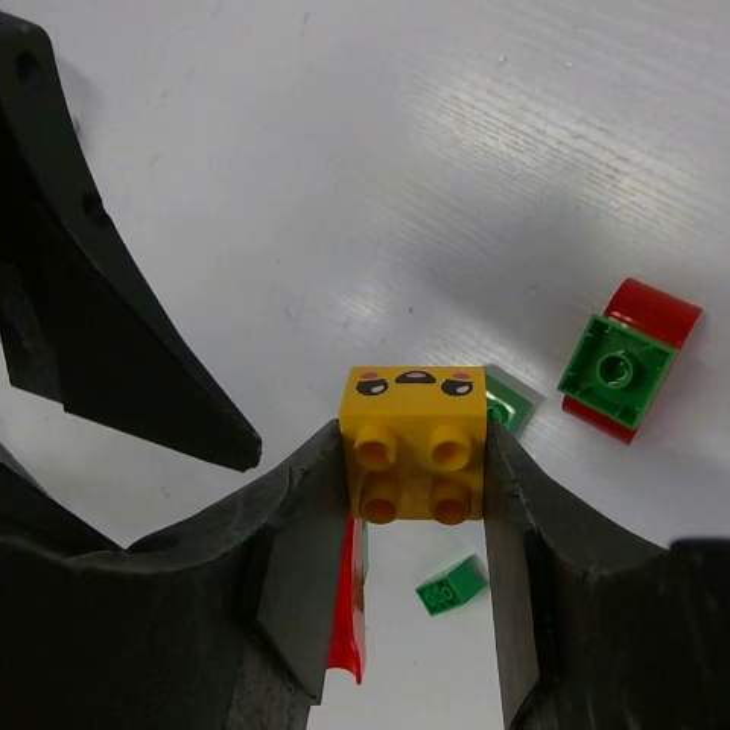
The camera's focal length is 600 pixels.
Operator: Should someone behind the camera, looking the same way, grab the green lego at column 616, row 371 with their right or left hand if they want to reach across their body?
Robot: left
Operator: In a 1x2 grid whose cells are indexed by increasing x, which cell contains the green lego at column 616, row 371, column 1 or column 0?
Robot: column 1
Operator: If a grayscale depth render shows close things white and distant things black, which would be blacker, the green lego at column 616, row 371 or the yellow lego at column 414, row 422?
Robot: the green lego
